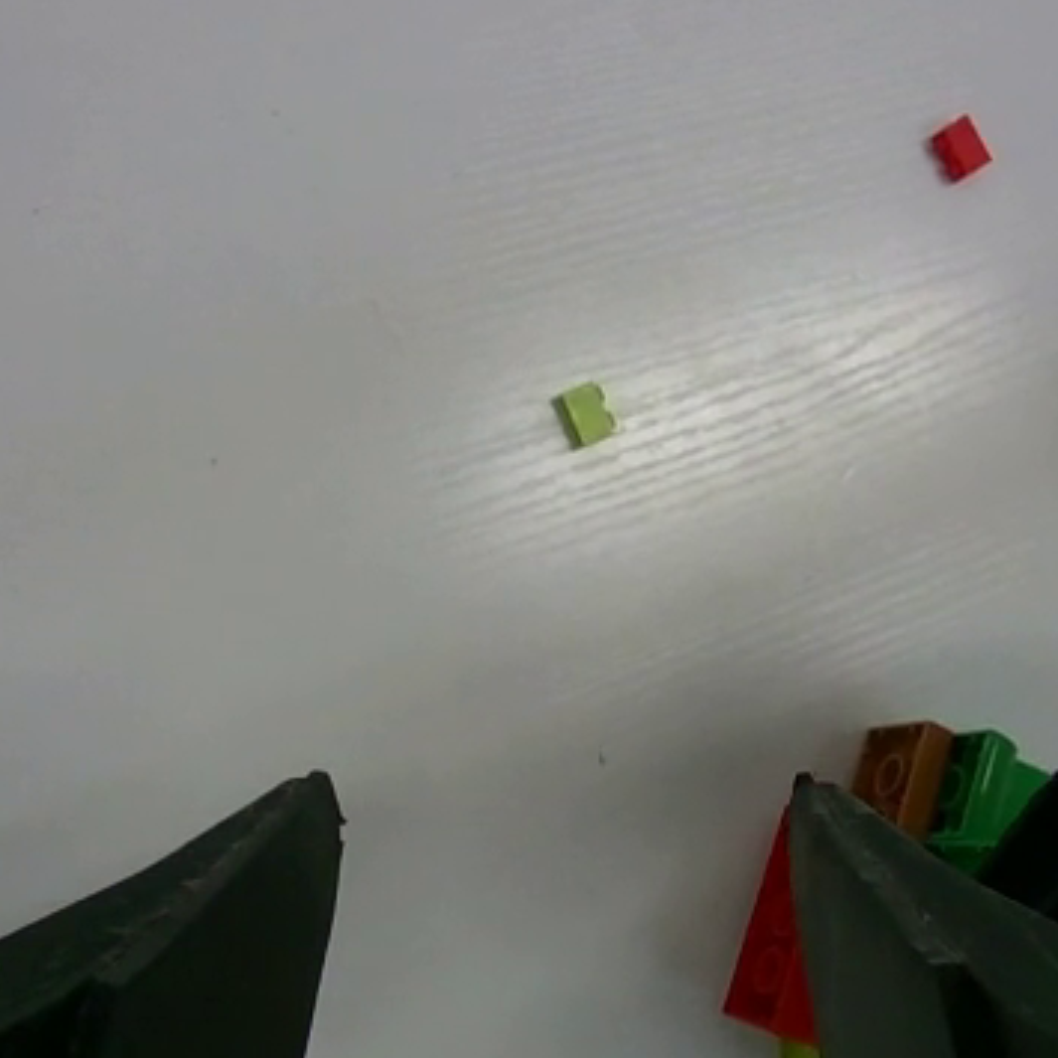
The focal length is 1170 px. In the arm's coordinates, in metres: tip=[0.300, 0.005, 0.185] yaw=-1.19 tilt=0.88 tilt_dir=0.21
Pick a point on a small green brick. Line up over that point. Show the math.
Small green brick: pixel (588, 421)
Spot straight below the gripper: (454, 722)
Gap right in the image ≈ 0.038 m
Gap up in the image ≈ 0.084 m
Image right, in the arm's axes = (cos(yaw), sin(yaw)) = (cos(-1.19), sin(-1.19)) = (0.372, -0.928)
Image up, in the arm's axes = (-sin(yaw), cos(yaw)) = (0.928, 0.372)
Move = gap right * image right + gap up * image up = 0.038 * (0.372, -0.928) + 0.084 * (0.928, 0.372) = (0.092, -0.004) m
Target = tip + move = (0.300, 0.005) + (0.092, -0.004) = (0.392, 0.001) m
Length of the move = sqrt(0.092^2 + (-0.004)^2) = 0.092 m
Lined up already (within 0.02 m)? 0.092 >= 0.02, so no
